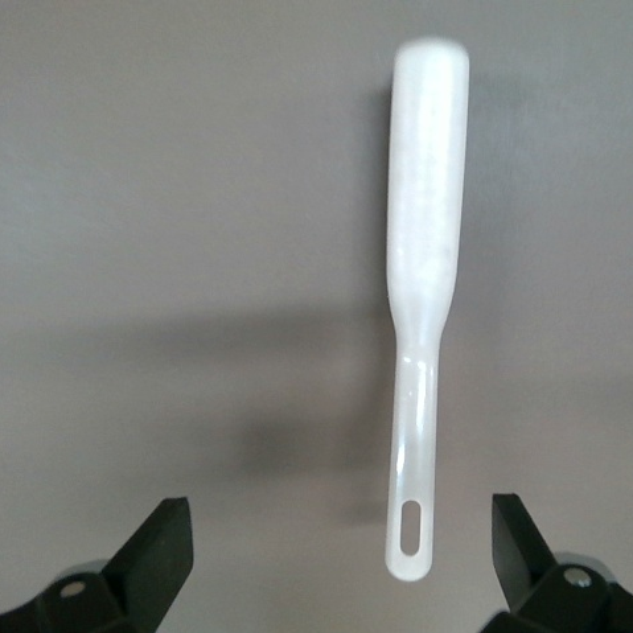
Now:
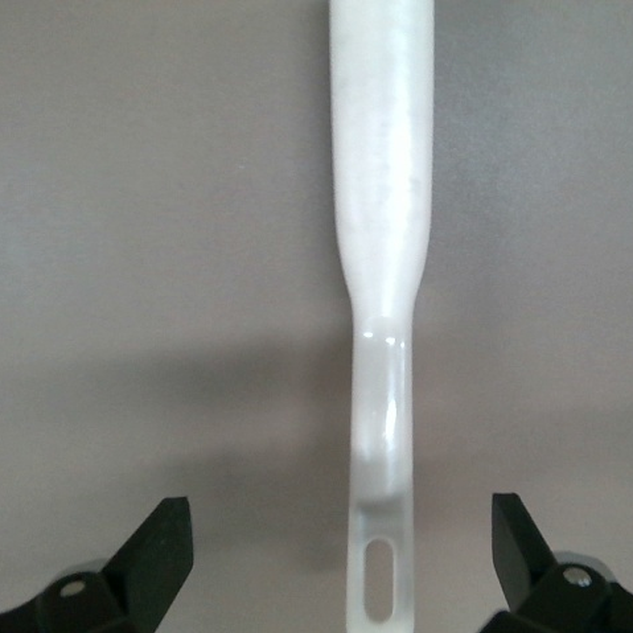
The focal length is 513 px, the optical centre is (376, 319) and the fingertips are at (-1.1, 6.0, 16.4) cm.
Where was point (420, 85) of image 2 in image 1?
[455, 179]
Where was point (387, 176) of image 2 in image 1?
[427, 245]
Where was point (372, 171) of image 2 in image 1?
[415, 241]
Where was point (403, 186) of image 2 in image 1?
[438, 254]
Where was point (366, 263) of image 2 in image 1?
[408, 307]
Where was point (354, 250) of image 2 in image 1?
[400, 296]
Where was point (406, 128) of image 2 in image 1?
[442, 211]
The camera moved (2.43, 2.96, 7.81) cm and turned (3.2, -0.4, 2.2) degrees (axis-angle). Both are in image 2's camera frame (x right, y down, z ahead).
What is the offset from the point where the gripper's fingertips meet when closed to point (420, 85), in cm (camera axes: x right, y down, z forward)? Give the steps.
In image 1: (455, 179)
Lens distortion: small
Corrected for the turn = (455, 179) rotated by (-3.2, 0.4, -2.2) degrees = (453, 206)
Parallax in y = 206 - 85 = 121 px
Pixels from centre = 206 - 319 = -113 px
Depth = (focal length * move down - pixels from centre * move ahead) / parallax = (513 * 2.96 - (-113) * 7.81) / 121 = (1518.48 - (-882.53)) / 121 = 2401.01 / 121 = 19.8 cm
Right of the camera = (x - centre x) * depth / focal length = (420 - 376) * 19.8 / 513 = 1.7 cm
Down from the camera = (y - centre y) * depth / focal length = (85 - 319) * 19.8 / 513 = -9.0 cm
Offset = (right, down, depth) - fingertips = (1.7, -9.0, 19.8) - (-1.1, 6.0, 16.4) = (2.8, -15.0, 3.4) cm
Between the fingers? no
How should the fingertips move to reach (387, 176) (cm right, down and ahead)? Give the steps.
In image 1: (427, 245)
Lens distortion: small
Corrected for the turn = (427, 245) rotated by (-3.2, 0.4, -2.2) degrees = (428, 272)
Parallax in y = 272 - 176 = 96 px
Pixels from centre = 272 - 319 = -47 px
Depth = (focal length * move down - pixels from centre * move ahead) / parallax = (513 * 2.96 - (-47) * 7.81) / 96 = (1518.48 - (-367.07)) / 96 = 1885.55 / 96 = 19.6 cm
Right of the camera = (x - centre x) * depth / focal length = (387 - 376) * 19.6 / 513 = 0.4 cm
Down from the camera = (y - centre y) * depth / focal length = (176 - 319) * 19.6 / 513 = -5.5 cm
Offset = (right, down, depth) - fingertips = (0.4, -5.5, 19.6) - (-1.1, 6.0, 16.4) = (1.5, -11.5, 3.2) cm
Between the fingers? no
